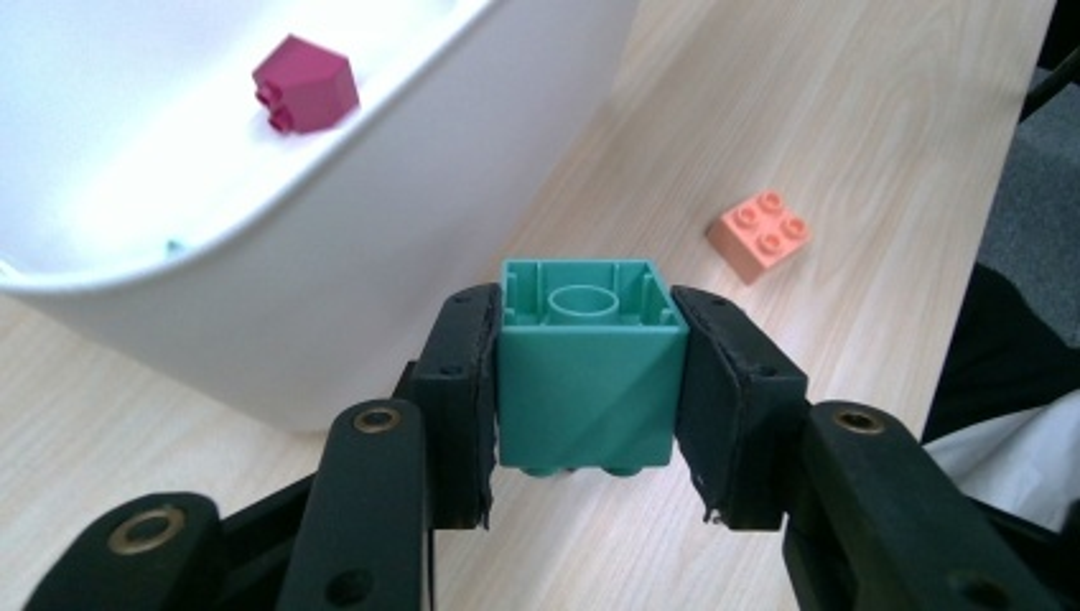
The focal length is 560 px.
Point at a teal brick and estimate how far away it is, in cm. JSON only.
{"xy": [584, 367], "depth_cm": 8.6}
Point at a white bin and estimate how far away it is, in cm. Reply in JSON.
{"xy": [380, 294], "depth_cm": 15.6}
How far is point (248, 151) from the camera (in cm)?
26.2
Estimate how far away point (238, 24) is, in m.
0.267
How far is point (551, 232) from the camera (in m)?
0.264
